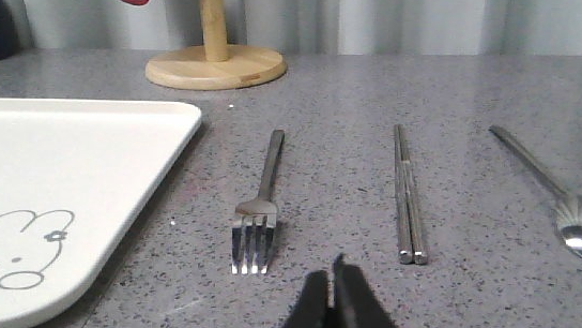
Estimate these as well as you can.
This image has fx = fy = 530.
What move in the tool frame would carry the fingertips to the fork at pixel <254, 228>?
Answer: The gripper should go 4.2 centimetres left, 5.9 centimetres down and 15.0 centimetres forward.
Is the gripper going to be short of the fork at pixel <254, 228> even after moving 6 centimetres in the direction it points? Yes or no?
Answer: Yes.
